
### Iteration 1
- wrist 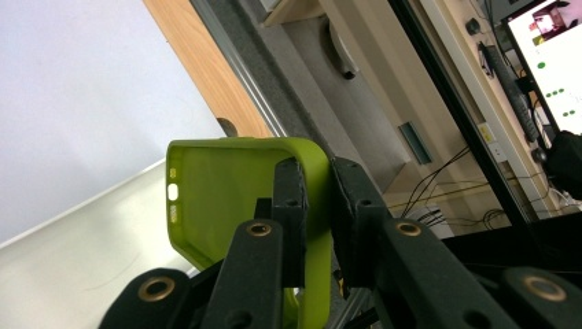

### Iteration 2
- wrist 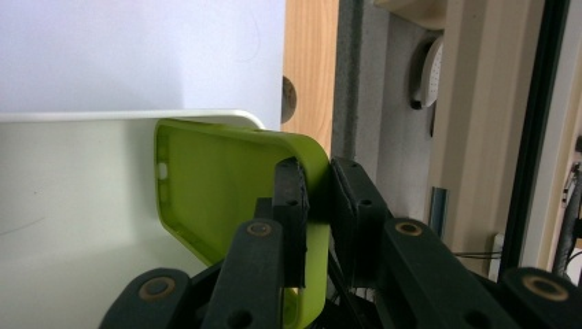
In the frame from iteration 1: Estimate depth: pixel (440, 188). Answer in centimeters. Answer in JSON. {"value_cm": 134}
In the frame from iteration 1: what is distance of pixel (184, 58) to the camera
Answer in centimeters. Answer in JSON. {"value_cm": 45}
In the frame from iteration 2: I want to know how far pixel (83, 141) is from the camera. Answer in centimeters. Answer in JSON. {"value_cm": 18}
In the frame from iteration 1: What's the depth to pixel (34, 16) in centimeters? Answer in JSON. {"value_cm": 32}
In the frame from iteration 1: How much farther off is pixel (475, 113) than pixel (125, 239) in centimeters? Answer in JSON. {"value_cm": 81}
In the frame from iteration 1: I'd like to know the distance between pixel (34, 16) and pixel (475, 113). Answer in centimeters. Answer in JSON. {"value_cm": 126}
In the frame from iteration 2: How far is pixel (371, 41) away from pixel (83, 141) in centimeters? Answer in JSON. {"value_cm": 140}
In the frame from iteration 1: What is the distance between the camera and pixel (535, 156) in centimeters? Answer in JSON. {"value_cm": 116}
